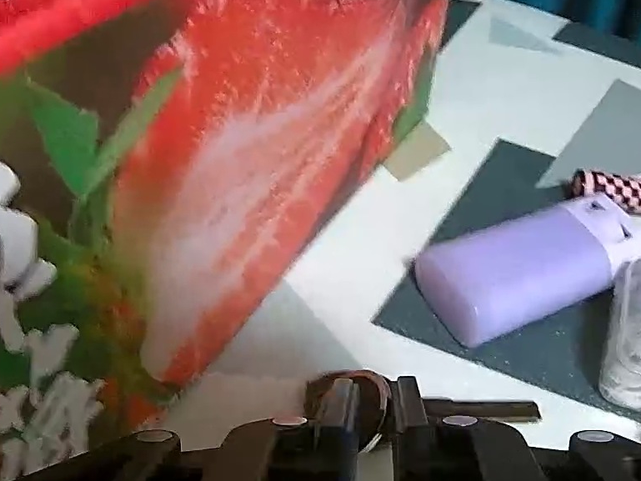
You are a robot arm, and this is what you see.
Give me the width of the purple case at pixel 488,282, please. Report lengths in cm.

3.8 cm.

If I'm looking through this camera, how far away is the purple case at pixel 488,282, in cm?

21.1 cm.

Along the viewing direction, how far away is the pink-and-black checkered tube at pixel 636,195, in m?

0.272 m.

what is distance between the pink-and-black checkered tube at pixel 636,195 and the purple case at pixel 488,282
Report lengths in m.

0.109 m.

